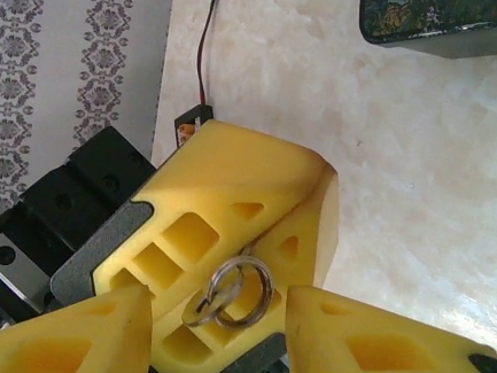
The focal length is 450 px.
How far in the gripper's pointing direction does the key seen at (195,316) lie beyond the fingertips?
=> About 0.3 in, forward only.
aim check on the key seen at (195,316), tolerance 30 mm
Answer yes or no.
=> yes
